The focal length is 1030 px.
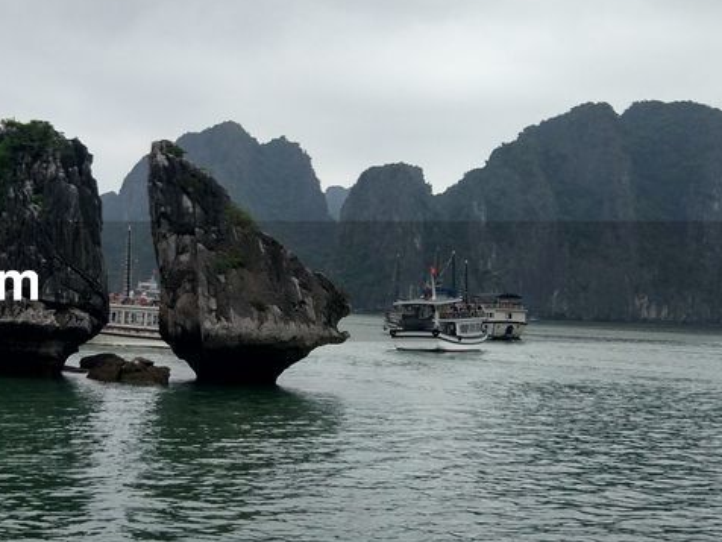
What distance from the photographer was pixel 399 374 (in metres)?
73.1

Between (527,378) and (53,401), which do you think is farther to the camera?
(527,378)

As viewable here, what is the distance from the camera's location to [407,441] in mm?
37128

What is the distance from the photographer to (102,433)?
33579 millimetres

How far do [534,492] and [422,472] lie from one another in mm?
3283

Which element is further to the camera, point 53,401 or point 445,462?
point 53,401

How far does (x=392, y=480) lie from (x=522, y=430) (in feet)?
51.5

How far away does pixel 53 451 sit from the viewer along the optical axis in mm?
29049

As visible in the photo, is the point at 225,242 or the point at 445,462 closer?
the point at 445,462

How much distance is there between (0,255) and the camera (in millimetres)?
53543

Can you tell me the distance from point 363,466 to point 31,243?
30588mm

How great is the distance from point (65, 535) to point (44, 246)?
37.7 meters

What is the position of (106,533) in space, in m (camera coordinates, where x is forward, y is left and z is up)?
(19.36, 4.90, -5.12)

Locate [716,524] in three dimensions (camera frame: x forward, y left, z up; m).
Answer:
(25.50, -7.71, -5.73)

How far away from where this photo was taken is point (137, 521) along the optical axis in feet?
68.0

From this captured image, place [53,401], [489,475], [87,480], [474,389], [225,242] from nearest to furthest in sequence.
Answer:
1. [87,480]
2. [489,475]
3. [53,401]
4. [225,242]
5. [474,389]

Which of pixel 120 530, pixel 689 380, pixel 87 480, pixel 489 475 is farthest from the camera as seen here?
pixel 689 380

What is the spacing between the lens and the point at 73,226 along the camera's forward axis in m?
56.0

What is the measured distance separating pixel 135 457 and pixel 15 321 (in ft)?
88.0

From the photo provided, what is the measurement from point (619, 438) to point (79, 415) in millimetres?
20508

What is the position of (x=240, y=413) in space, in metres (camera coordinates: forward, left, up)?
(41.90, 4.97, -5.85)

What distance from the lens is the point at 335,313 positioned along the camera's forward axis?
55.8 meters

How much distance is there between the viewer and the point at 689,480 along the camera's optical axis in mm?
32216
